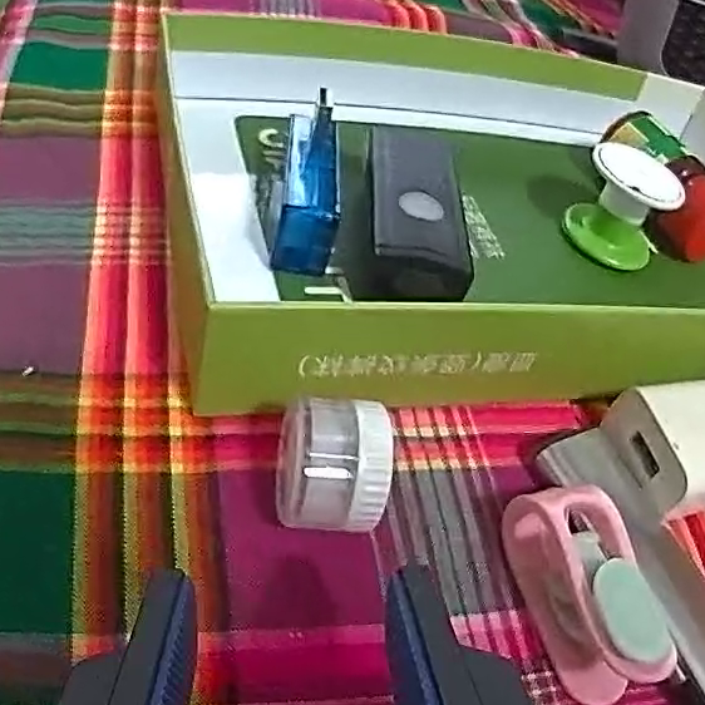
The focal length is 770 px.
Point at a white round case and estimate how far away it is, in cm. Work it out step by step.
Location: (336, 464)
Edges: (330, 530), (341, 400)
Apparent size = √((341 - 330)² + (530 - 400)²) = 130 px
Actual size ≈ 2.5 cm
Depth = focal length × actual size / apparent size = 770 × 2.5 / 130 = 14.8 cm
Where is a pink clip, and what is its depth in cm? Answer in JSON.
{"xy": [577, 597], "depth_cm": 13.8}
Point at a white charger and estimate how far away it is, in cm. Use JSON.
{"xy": [694, 449], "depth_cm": 16.6}
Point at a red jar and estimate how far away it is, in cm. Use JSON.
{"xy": [700, 217], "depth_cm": 23.5}
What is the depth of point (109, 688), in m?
0.09
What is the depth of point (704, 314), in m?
0.17
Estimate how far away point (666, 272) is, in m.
0.24
